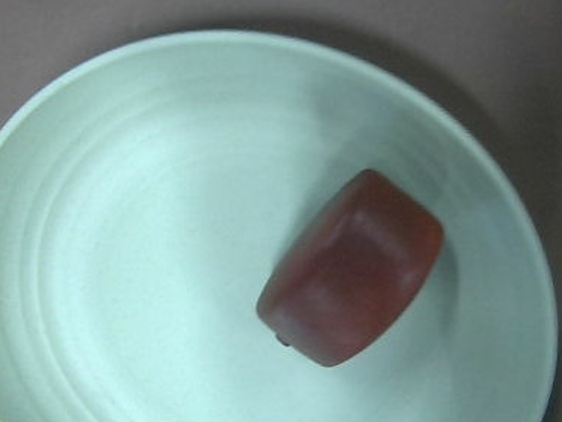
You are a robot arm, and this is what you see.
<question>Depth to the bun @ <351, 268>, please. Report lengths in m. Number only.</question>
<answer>0.186</answer>
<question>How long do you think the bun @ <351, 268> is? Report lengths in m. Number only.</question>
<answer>0.057</answer>
